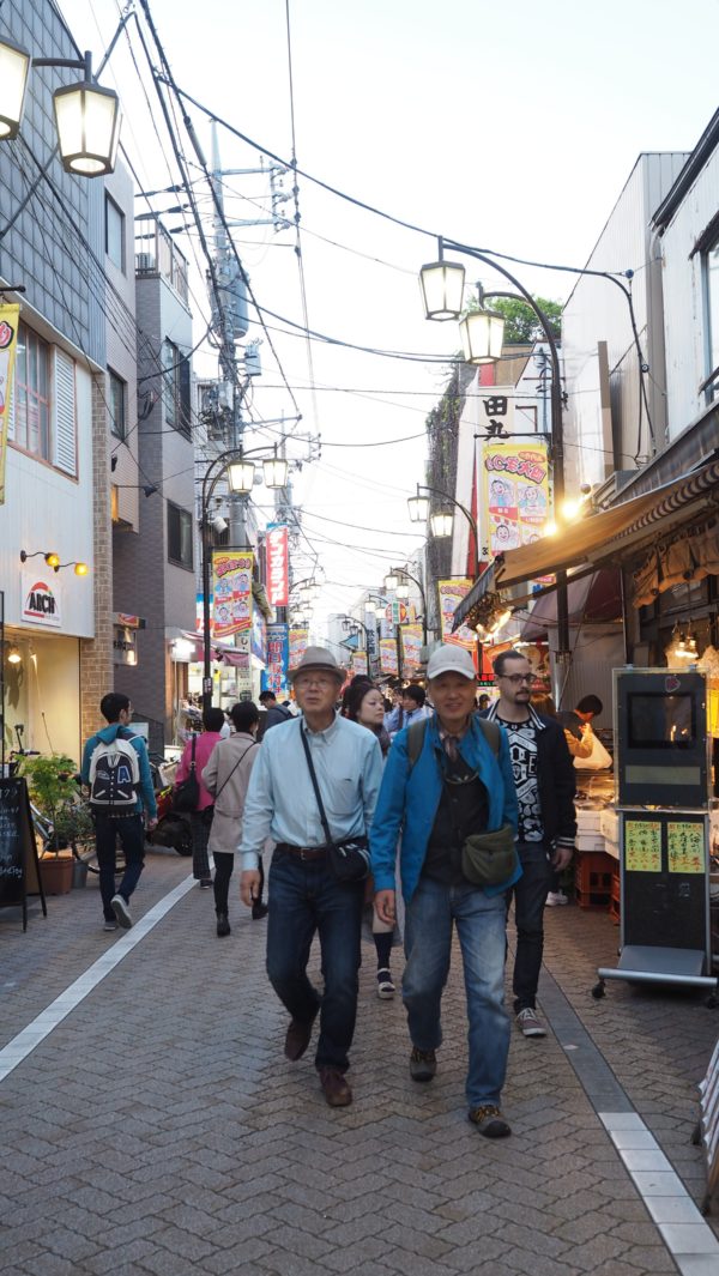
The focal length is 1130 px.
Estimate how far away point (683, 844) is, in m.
6.844
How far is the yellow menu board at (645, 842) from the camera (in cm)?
691.4
